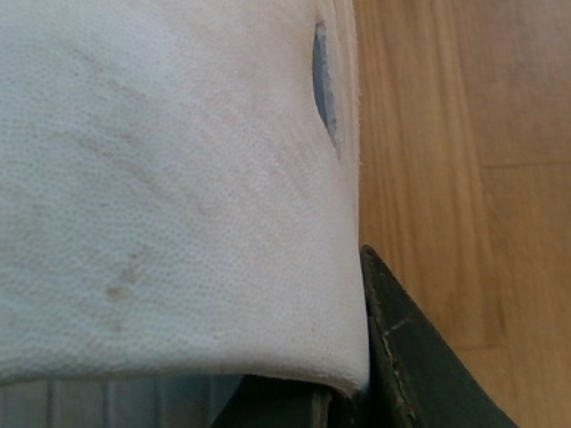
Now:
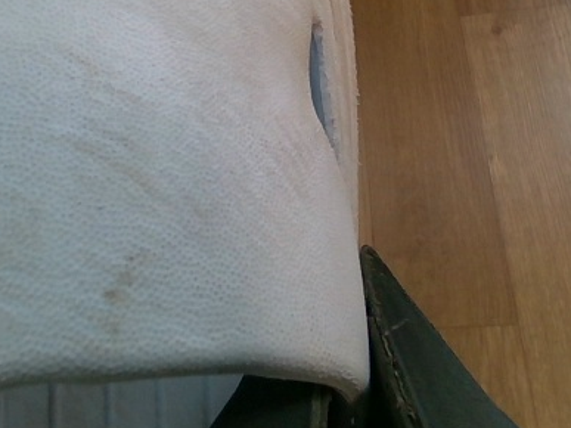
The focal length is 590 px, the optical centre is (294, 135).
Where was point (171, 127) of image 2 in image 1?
moved
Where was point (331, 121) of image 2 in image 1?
moved
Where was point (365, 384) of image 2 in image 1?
on the gripper
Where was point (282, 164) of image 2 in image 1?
moved
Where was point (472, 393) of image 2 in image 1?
on the gripper
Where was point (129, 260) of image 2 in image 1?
moved
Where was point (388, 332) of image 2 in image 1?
on the gripper
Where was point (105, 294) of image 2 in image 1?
moved
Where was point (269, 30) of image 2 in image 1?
moved
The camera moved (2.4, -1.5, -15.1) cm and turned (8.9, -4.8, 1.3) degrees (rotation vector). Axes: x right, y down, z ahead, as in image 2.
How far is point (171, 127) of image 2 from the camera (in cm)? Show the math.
Same point in image 1: it moved, so can't triangulate
Estimated depth ≈ 6.1 cm
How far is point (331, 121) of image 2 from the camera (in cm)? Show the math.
Same point in image 1: it moved, so can't triangulate
Estimated depth ≈ 8.2 cm
